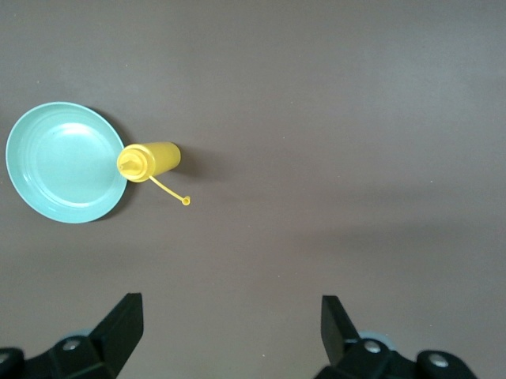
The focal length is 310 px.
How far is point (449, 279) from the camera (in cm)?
55.8
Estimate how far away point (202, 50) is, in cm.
48.3
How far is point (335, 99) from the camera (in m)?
0.496
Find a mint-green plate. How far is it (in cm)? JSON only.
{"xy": [64, 149], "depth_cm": 51.1}
